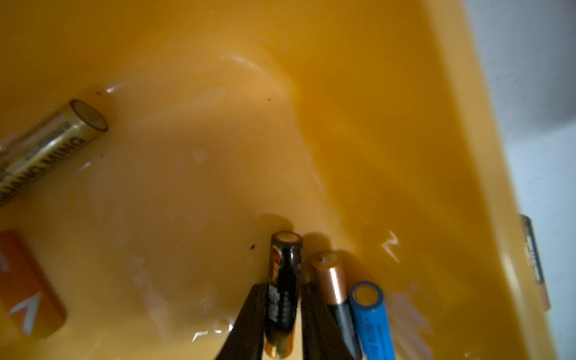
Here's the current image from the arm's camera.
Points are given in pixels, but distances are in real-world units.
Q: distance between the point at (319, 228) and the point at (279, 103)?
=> Measured in 3D, the distance from the point at (319, 228) to the point at (279, 103) is 56 millimetres.
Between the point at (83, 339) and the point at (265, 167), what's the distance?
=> The distance from the point at (83, 339) to the point at (265, 167) is 107 millimetres.
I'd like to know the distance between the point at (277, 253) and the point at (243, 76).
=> The point at (277, 253) and the point at (243, 76) sit about 68 millimetres from each other.
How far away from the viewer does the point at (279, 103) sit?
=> From where the picture was taken, the point at (279, 103) is about 86 millimetres away.
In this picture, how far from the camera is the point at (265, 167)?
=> The camera sees the point at (265, 167) at a depth of 89 millimetres.
